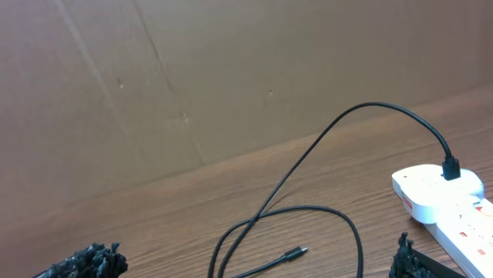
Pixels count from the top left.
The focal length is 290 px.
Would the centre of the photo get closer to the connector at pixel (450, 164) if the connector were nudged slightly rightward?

no

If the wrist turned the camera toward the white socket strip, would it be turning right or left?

right

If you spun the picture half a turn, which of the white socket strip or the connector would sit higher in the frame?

the white socket strip

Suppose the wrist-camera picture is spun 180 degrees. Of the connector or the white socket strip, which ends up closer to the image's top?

the white socket strip

